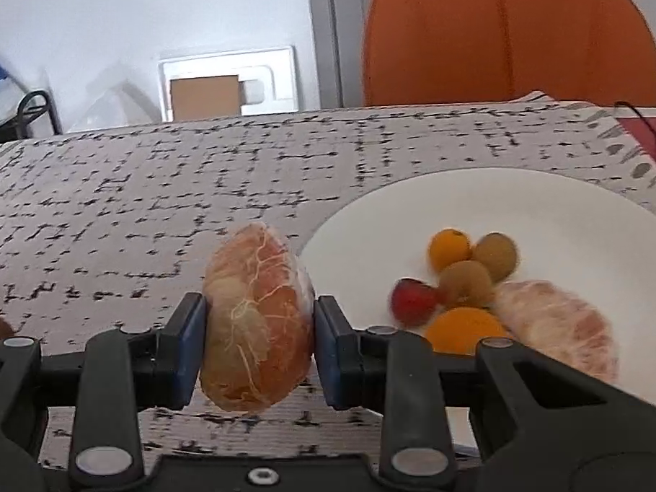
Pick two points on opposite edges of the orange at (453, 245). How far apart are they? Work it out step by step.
Real size ~ 2.4 cm
Edge pixels: (428, 257), (469, 238)
Apparent size = sqrt((469 - 428)**2 + (257 - 238)**2) = 45 px
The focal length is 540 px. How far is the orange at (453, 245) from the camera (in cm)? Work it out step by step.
Distance = focal length * real size / apparent size = 540 * 2.4 / 45 = 28.8 cm
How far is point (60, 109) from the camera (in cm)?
198.1
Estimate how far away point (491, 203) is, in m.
0.301
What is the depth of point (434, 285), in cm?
27.5
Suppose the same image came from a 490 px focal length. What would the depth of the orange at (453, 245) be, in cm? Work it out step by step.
Distance = focal length * real size / apparent size = 490 * 2.4 / 45 = 26.1 cm
